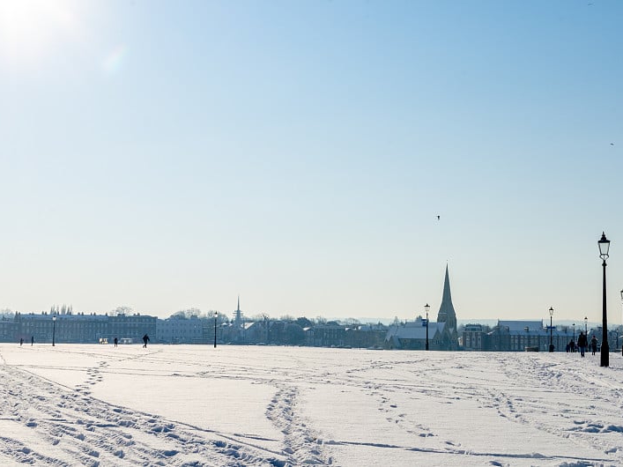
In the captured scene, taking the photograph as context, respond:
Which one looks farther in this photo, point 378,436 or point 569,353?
point 569,353

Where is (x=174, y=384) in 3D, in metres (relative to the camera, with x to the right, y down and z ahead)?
(-2.74, 3.01, 14.91)

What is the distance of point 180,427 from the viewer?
915cm

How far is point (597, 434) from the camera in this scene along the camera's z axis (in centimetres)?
951

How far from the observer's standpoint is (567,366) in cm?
2497

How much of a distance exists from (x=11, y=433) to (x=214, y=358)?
18611 mm

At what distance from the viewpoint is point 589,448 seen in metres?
8.50

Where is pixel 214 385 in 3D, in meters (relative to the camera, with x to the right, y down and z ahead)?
(-1.93, 3.03, 14.90)

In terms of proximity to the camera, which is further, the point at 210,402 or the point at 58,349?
the point at 58,349

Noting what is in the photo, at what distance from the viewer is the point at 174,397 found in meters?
12.3

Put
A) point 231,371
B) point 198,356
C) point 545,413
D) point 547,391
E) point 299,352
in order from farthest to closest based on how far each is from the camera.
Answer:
point 299,352 > point 198,356 > point 231,371 > point 547,391 > point 545,413

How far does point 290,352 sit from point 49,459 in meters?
26.5

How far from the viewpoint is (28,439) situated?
813 cm

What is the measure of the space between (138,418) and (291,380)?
702cm

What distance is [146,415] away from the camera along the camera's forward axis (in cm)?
1012

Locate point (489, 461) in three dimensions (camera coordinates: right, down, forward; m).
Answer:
(1.82, 2.33, 7.69)

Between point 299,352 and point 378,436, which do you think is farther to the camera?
point 299,352

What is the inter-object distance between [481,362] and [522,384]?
10.4 m

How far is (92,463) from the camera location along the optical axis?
715cm

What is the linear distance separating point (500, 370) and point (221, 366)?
8.16 m

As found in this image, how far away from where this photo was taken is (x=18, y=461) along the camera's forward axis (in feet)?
23.2

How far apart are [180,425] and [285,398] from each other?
3.45m

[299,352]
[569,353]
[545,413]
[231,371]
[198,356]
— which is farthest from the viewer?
[569,353]
